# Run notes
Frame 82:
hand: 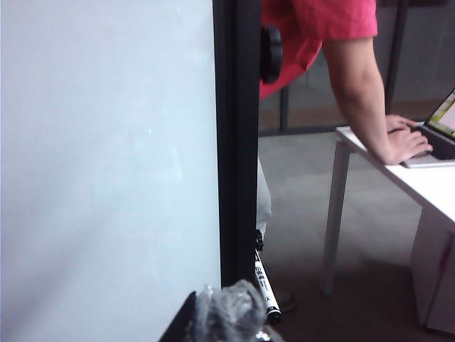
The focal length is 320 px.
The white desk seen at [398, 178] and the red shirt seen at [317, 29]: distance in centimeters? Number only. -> 41.5
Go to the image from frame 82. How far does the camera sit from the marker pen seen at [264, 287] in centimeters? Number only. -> 35.8
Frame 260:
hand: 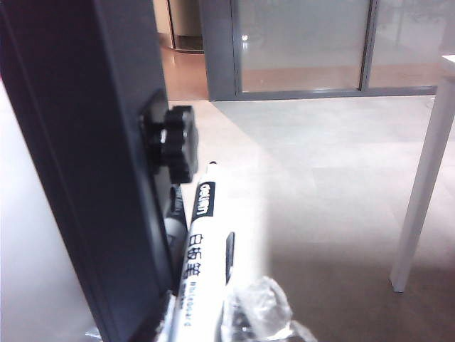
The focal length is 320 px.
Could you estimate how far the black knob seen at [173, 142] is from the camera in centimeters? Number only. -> 8.6
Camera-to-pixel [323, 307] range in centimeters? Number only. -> 105.0
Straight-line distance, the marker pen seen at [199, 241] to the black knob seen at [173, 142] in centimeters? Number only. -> 3.8
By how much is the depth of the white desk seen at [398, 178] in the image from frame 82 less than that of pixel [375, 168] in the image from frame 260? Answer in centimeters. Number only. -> 94.6
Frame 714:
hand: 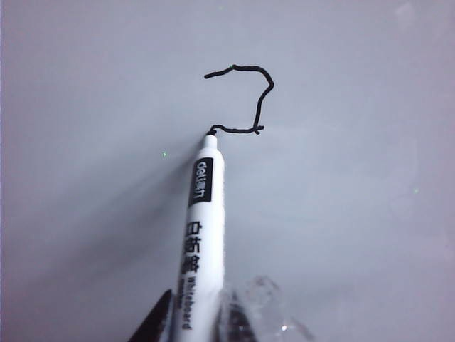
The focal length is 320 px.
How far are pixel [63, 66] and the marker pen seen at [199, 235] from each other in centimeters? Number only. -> 12.3
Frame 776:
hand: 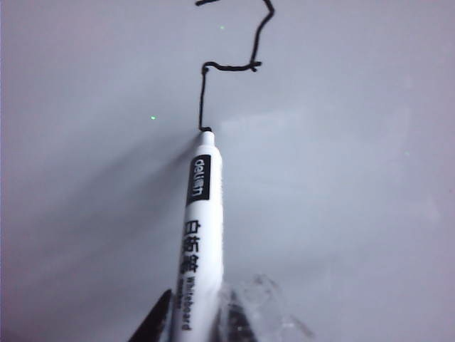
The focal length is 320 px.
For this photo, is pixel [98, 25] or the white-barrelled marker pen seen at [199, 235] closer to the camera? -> white-barrelled marker pen seen at [199, 235]
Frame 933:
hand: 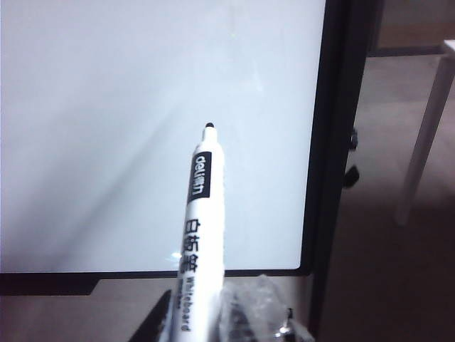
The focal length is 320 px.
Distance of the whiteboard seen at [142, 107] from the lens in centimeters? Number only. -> 32.9
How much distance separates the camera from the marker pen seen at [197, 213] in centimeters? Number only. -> 11.7
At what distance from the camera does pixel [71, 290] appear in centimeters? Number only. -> 49.0
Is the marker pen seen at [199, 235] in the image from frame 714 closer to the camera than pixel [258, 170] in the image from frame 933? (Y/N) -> Y.
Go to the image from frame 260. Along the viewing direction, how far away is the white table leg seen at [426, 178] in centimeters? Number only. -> 86.6
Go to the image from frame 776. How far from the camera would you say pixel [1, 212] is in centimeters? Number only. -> 21.5
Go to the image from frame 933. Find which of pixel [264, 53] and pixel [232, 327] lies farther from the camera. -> pixel [264, 53]
